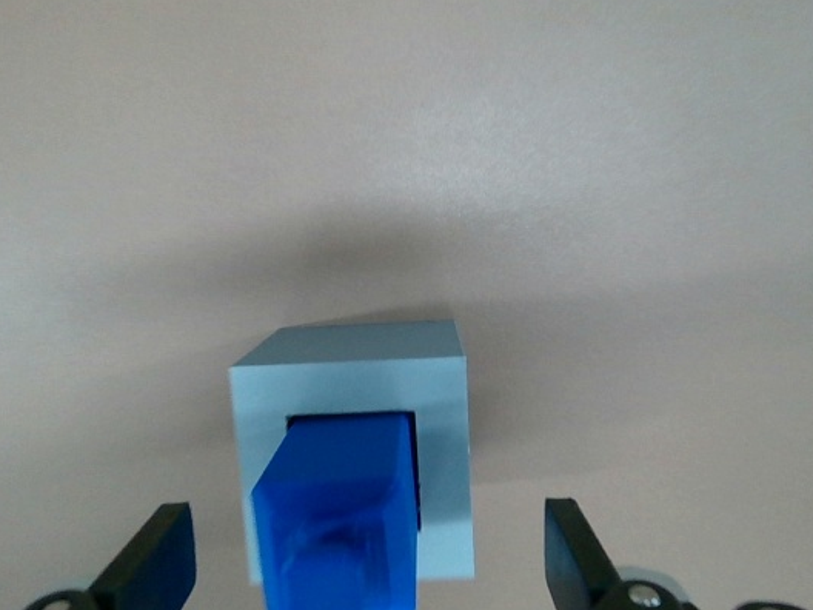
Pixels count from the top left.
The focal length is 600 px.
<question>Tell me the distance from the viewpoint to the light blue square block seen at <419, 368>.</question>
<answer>About 22.4 cm.</answer>
